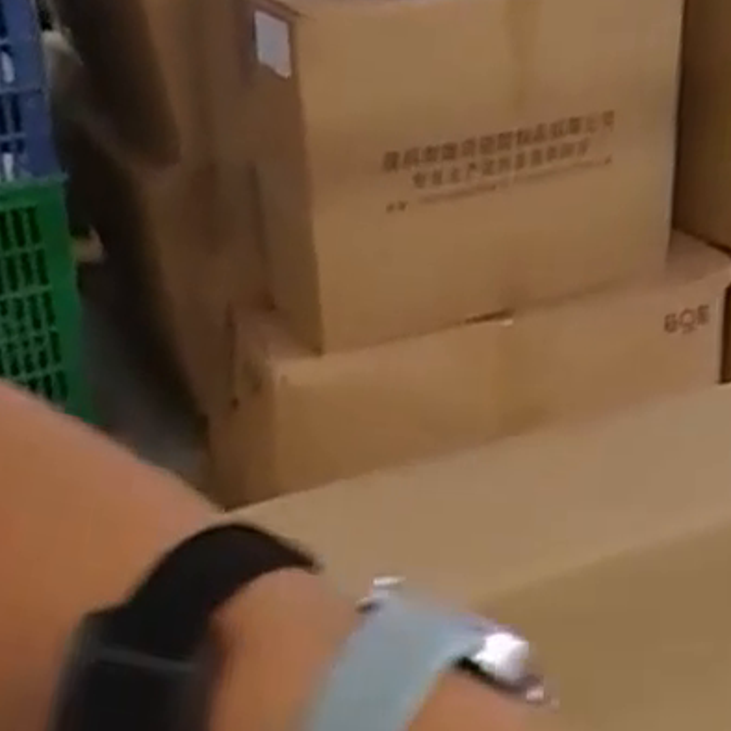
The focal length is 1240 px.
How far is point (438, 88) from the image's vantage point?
1.320 metres

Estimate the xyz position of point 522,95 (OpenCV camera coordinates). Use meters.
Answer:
(0.174, -0.299, 1.348)

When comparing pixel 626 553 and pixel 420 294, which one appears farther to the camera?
pixel 420 294

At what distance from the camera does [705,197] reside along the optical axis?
1604 millimetres

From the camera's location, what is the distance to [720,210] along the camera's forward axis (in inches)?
63.39

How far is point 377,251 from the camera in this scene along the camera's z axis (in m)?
1.451

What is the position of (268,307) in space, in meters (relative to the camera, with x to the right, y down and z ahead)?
(-0.123, -0.075, 1.575)

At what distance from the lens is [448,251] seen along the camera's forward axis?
4.728 feet

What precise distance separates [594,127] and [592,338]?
260 millimetres

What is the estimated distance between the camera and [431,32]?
1282 mm

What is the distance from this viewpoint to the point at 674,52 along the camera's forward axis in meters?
1.397

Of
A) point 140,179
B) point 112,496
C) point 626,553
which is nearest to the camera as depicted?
point 112,496

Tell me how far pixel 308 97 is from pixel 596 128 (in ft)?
1.107

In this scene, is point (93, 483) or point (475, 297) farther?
point (475, 297)

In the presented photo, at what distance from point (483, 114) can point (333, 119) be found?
0.547 feet

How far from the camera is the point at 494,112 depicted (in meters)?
1.349

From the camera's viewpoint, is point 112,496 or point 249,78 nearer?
point 112,496

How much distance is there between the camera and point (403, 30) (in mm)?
1285

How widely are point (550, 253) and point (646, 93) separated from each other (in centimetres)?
21.8

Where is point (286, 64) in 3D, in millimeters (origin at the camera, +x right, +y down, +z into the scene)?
(-86, -331, 1342)

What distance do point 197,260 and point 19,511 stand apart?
133.3cm

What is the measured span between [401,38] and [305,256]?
28.4 cm

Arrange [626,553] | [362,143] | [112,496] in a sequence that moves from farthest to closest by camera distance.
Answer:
1. [362,143]
2. [626,553]
3. [112,496]
